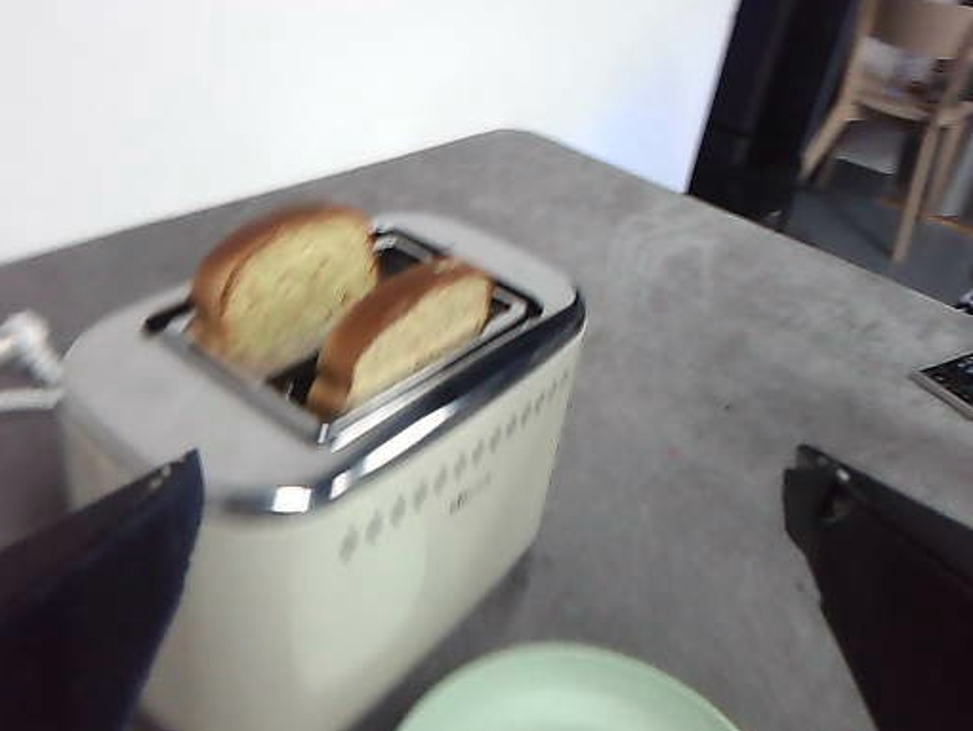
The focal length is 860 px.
Across and up/down, how far is the toaster at (353, 552) from where the TCP is pointing?
A) 2.3 inches left, 5.8 inches down B) 2.3 inches right, 5.8 inches up C) 2.3 inches left, 5.8 inches up D) 2.3 inches right, 5.8 inches down
Answer: A) 2.3 inches left, 5.8 inches down
How far ahead of the fingertips, along the approach axis, is the bread at (279, 289)?
A) 1.0 inches B) 2.2 inches C) 10.5 inches D) 4.9 inches
Answer: C) 10.5 inches
How far in the gripper's pointing direction does the toaster at (353, 552) lie beyond the fingertips?
A) 10.7 inches B) 4.7 inches C) 16.3 inches D) 7.1 inches
Answer: D) 7.1 inches
Which way should I jog the tool to line it up with the bread at (279, 289), left or right?
A) right B) left
Answer: B) left
